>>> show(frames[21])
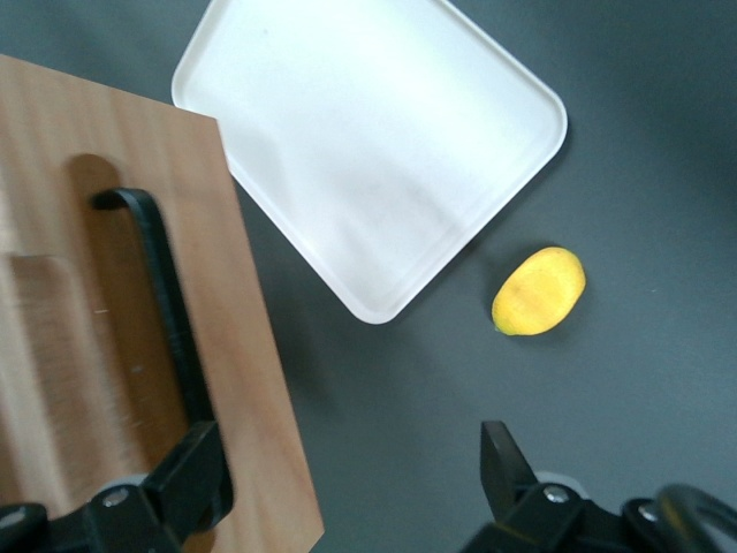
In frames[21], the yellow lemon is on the right.
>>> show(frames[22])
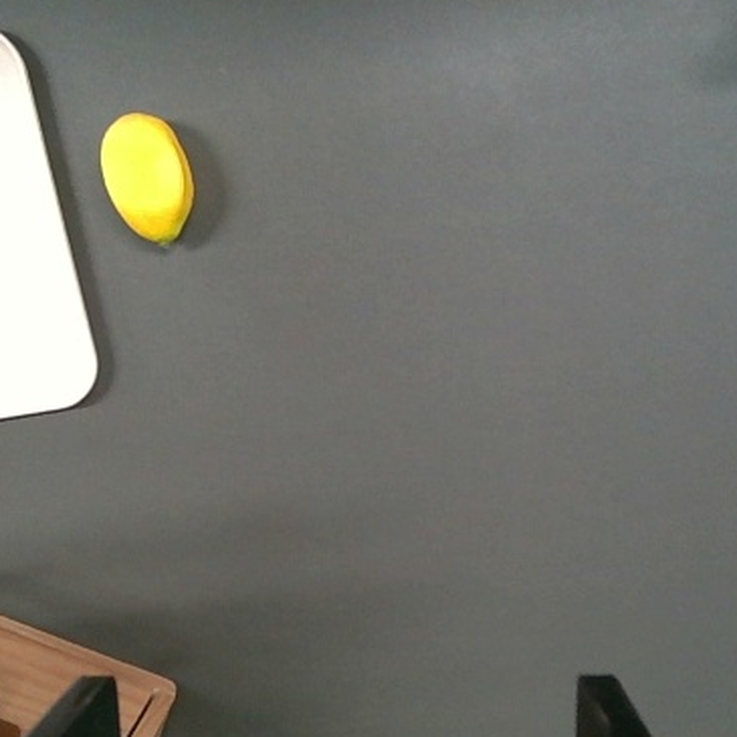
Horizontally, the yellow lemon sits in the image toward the left.
